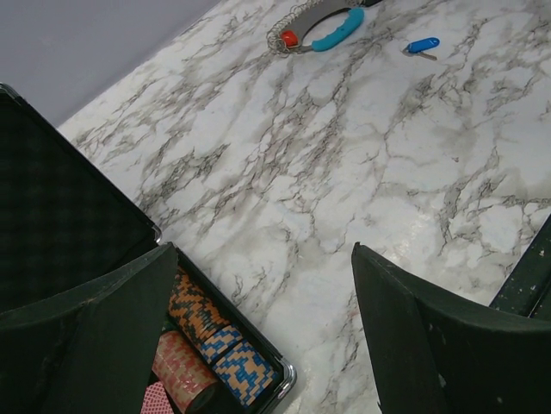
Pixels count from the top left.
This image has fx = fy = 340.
**Question:** How far away from the viewer does the spot at pixel [129, 100] sit? Report lengths in centimetres.
**Answer:** 61.4 cm

**Question:** Give me the depth of the spot at pixel [461, 217]. Report lengths in centimetres.
**Answer:** 36.0 cm

**Question:** How distant is the spot at pixel [325, 383] from the spot at pixel [300, 330]? Report lengths in centimetres.
**Answer:** 5.3 cm

